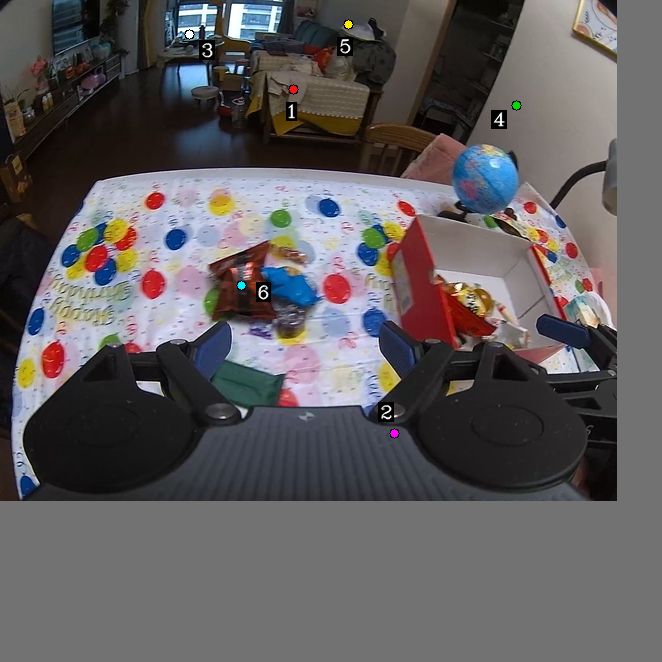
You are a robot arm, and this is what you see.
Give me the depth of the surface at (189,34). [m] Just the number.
3.17

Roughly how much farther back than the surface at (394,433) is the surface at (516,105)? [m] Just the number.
0.74

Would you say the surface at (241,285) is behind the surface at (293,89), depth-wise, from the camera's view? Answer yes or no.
no

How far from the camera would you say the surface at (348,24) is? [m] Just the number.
2.16

